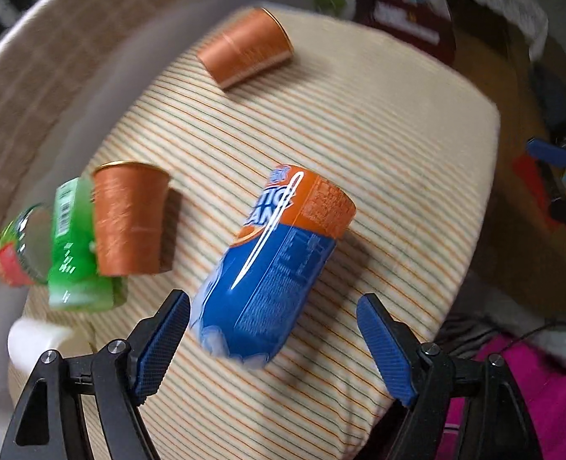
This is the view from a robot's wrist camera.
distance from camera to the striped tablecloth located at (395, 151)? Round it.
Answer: ~22 cm
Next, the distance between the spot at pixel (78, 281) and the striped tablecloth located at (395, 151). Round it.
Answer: ~30 cm
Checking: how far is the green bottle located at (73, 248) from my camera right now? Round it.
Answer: ~16 cm
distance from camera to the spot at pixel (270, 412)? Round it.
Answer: ~17 cm
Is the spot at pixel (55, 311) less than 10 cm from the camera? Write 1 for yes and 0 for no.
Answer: 0
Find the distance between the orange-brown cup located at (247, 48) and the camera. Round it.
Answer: ~20 cm
